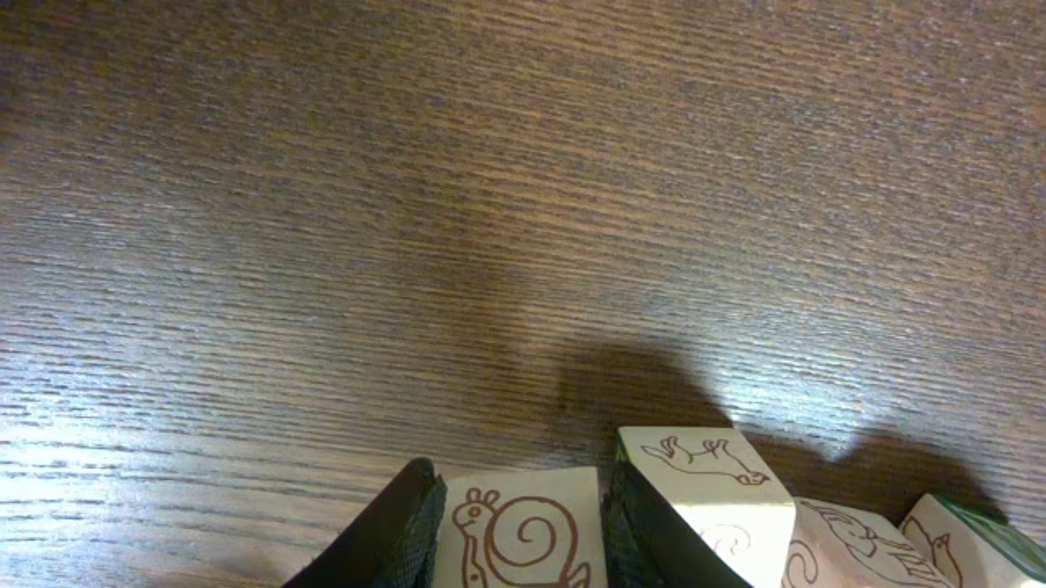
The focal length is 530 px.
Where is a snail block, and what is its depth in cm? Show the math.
Location: (520, 530)
Edge pixels: (442, 527), (600, 527)
Size in the image = 600 - 442 = 158 px
True size: about 2.6 cm
Depth = focal length * true size / size in the image = 530 * 2.6 / 158 = 8.7 cm
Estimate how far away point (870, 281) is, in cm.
12.2
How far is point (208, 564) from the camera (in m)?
0.14
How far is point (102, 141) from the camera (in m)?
0.11
